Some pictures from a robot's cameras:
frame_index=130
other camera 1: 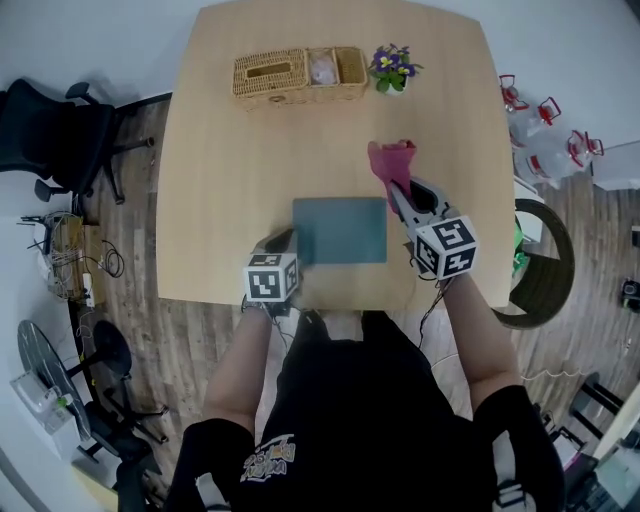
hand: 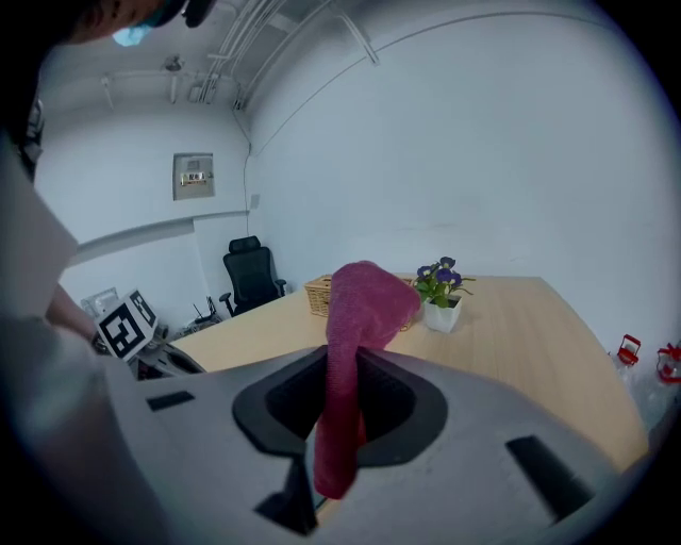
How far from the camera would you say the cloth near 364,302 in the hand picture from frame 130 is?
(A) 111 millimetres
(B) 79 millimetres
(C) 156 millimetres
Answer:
A
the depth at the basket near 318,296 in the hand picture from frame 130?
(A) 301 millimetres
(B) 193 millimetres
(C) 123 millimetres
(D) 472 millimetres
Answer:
D
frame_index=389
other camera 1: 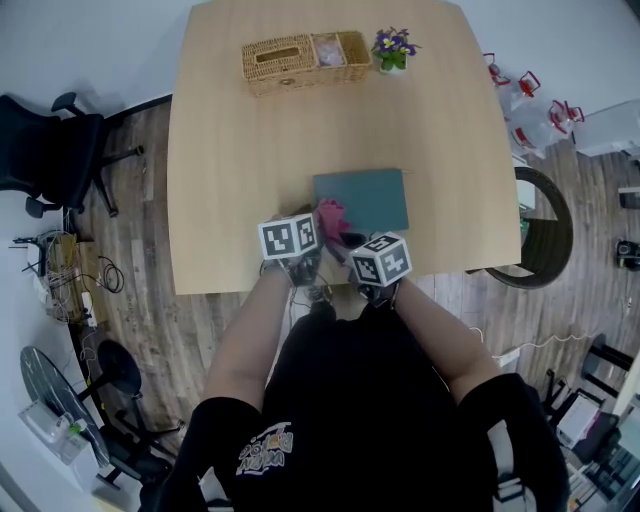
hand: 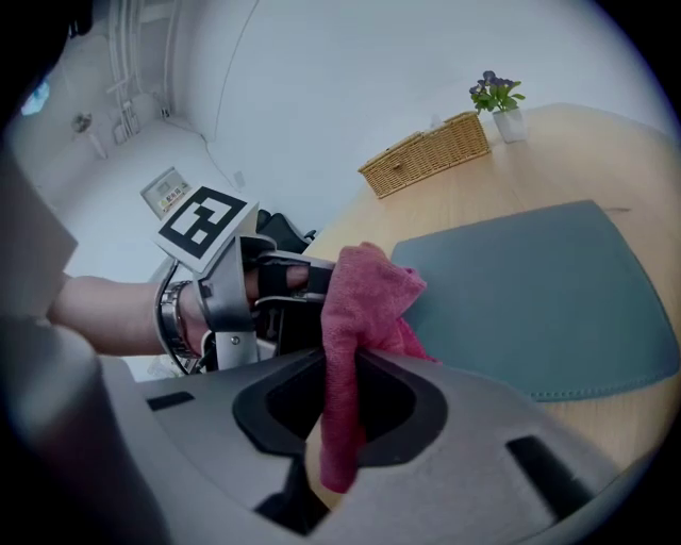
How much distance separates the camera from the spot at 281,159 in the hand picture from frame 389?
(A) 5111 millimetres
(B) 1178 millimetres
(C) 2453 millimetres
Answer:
B
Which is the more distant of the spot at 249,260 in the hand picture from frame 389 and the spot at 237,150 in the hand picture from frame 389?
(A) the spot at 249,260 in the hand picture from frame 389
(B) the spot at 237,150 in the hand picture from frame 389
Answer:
B
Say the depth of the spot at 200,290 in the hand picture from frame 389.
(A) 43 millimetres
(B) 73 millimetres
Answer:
B
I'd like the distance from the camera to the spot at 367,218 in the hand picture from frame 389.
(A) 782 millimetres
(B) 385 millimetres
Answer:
B
